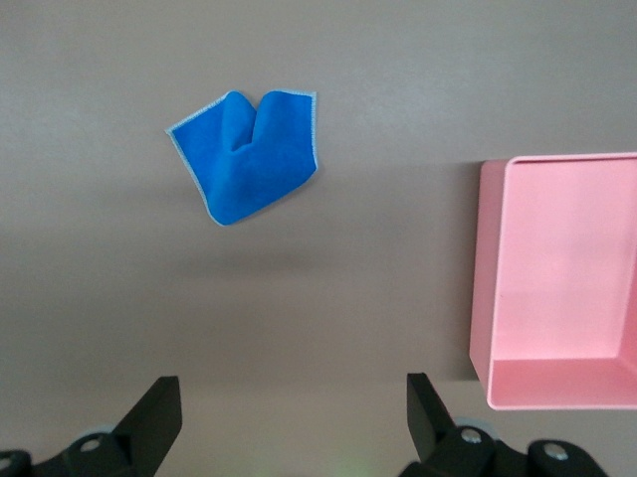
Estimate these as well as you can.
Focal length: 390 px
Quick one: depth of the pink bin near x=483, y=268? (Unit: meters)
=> It's roughly 0.511 m from the lens.
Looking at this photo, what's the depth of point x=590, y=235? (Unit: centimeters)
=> It's 53.3 cm away.
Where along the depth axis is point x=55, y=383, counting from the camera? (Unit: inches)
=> It's roughly 24.8 in from the lens.
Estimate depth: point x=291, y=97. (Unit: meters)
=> 0.499 m.
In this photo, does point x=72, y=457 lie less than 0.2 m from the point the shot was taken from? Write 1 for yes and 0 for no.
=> 1
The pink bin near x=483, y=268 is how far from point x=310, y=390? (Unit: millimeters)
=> Estimated: 325 mm.
